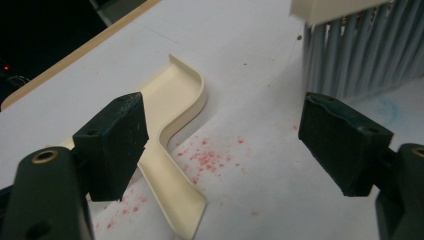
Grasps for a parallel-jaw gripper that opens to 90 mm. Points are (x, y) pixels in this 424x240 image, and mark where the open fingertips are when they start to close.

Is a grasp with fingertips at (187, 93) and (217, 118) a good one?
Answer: Yes

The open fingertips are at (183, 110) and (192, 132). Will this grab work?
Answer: Yes

